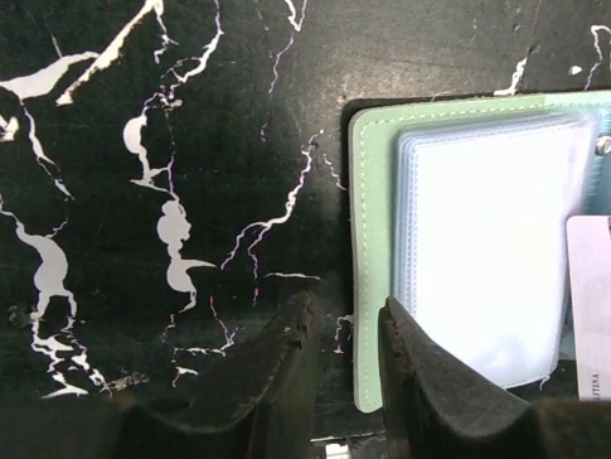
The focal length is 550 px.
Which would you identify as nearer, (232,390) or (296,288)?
(232,390)

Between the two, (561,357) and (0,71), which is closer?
(0,71)

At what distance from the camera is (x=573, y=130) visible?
0.149m

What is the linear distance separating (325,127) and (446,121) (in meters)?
0.034

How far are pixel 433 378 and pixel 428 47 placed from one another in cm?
9.0

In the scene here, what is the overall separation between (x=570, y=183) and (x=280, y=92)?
0.290 ft

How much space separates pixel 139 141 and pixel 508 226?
10.5 cm

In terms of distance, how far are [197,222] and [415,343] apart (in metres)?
0.073

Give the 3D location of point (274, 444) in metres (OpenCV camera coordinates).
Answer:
(-0.005, 0.032, 0.081)

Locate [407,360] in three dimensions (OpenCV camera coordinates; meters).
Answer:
(0.018, 0.023, 0.096)

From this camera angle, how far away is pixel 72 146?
137mm

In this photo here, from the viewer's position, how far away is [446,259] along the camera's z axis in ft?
0.516

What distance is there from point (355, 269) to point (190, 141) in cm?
5.8

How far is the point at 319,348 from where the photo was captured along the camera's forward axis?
0.586ft

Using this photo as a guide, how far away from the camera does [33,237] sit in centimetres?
14.6

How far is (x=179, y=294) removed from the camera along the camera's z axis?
0.161m

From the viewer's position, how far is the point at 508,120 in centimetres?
15.1

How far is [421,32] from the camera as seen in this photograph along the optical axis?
0.452 feet

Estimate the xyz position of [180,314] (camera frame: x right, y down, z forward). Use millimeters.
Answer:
(-36, 25, 164)

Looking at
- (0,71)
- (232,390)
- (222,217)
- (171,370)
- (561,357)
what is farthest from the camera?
(561,357)

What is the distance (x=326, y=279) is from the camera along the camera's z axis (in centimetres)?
16.8

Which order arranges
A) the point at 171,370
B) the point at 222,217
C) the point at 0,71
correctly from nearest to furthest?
the point at 0,71 → the point at 222,217 → the point at 171,370

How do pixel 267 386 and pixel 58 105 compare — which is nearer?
pixel 267 386
